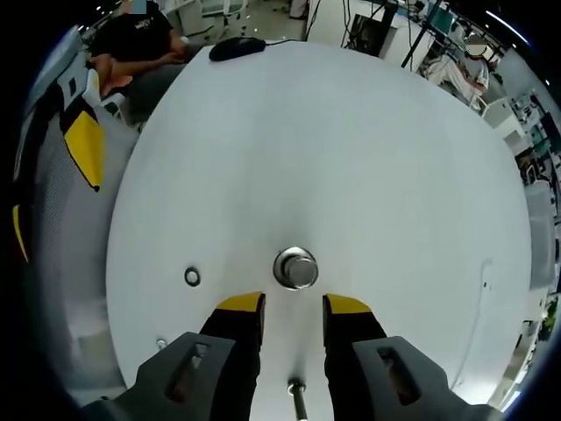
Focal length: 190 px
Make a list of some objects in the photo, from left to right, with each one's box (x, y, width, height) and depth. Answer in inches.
1. small metal nut: [184, 267, 17, 20], 6.1 in
2. metal cylinder: [273, 246, 45, 44], 3.9 in

